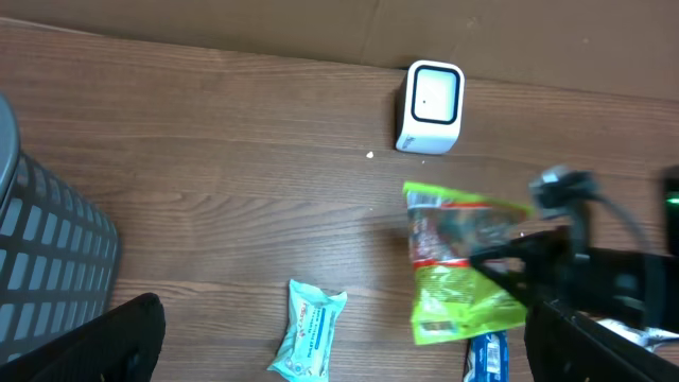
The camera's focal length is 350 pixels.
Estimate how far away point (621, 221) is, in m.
0.58
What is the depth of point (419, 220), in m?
0.38
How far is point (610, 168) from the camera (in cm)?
61.3
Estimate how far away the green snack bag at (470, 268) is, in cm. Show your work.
Actual size ~ 15.0 cm
Opposite edges: (466, 193), (474, 335)
Size in pixels = sqrt((474 - 466)**2 + (335 - 193)**2) = 142 px
Distance from the camera = focal length * actual size / size in pixels = 350 * 15.0 / 142 = 37.0 cm
